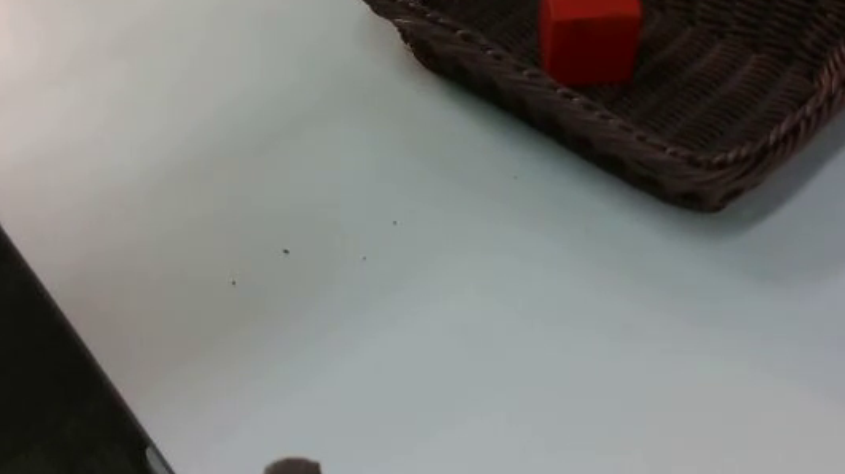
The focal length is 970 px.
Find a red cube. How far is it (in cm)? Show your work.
Pixel: (591, 7)
Edges: (540, 24), (640, 24)
Span in the image = 640 - 540 = 100 px
Real span ≈ 5.6 cm
Depth = focal length × real span / span in the image = 970 × 5.6 / 100 = 54.3 cm
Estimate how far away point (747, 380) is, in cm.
45.4
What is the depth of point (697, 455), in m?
0.43
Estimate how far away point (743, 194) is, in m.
0.53
